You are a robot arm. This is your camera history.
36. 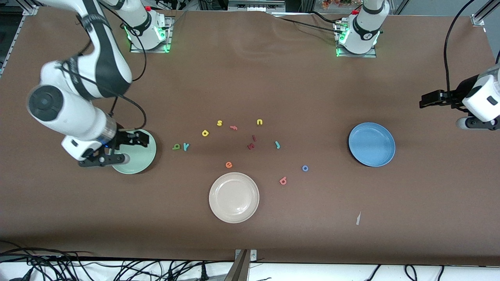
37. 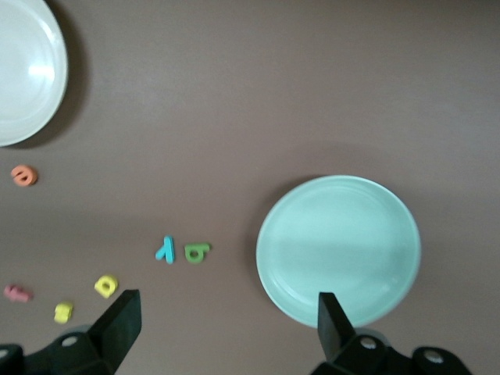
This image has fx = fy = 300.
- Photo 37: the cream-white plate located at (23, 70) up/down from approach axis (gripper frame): up: 6.9 inches
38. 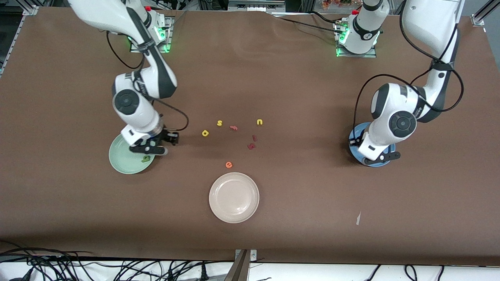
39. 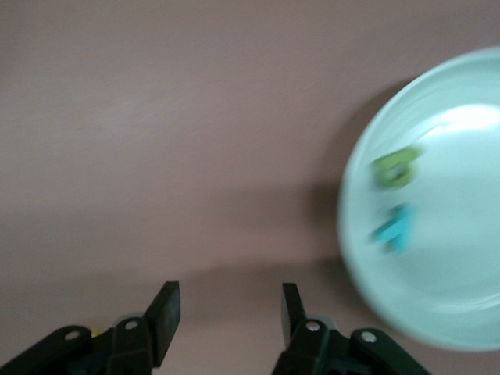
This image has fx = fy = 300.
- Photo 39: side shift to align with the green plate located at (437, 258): right: 5.8 inches
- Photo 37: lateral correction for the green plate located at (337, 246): right
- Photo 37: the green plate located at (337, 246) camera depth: 15.3 inches
